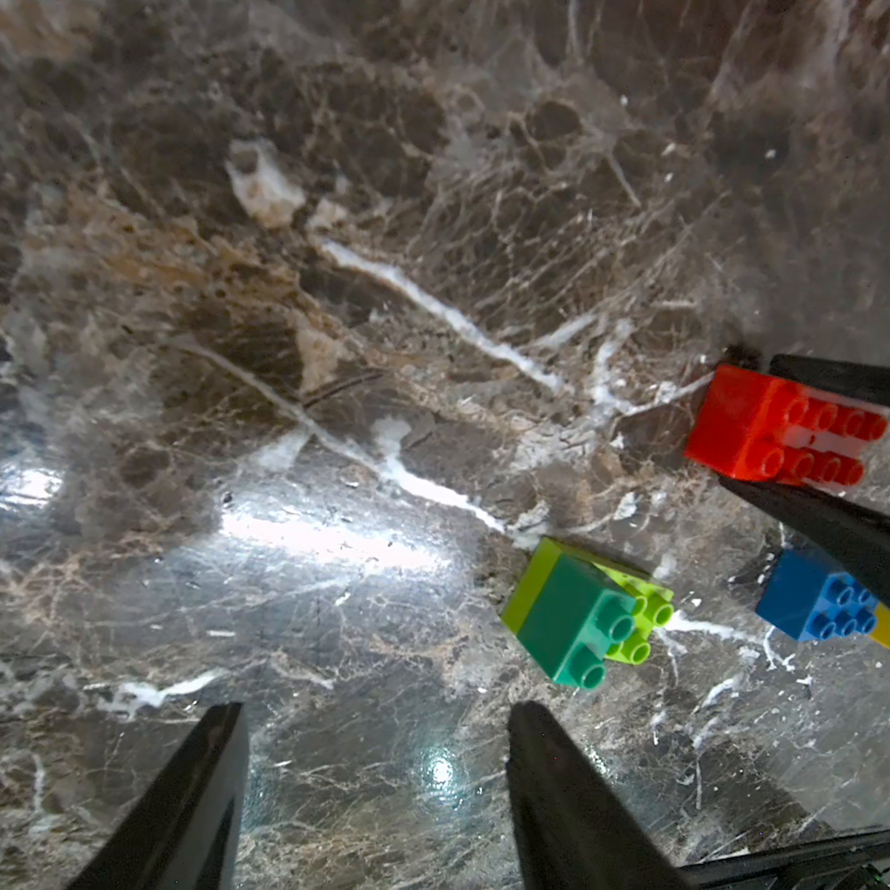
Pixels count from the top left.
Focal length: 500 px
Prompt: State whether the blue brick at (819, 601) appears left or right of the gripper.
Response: right

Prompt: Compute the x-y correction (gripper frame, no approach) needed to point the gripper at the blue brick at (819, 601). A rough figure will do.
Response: 19 cm right; 6 cm down

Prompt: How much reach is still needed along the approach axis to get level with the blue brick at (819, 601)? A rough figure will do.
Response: about 10 cm

